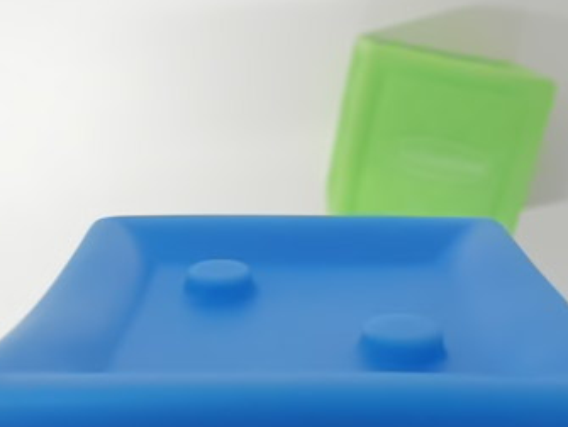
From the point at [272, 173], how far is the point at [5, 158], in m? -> 0.092 m
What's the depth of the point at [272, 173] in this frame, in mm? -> 301 mm
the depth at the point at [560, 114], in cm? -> 29.2 cm
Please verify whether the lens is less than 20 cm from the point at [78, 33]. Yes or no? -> no
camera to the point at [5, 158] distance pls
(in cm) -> 30.3 cm
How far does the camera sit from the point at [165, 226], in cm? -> 10.6 cm
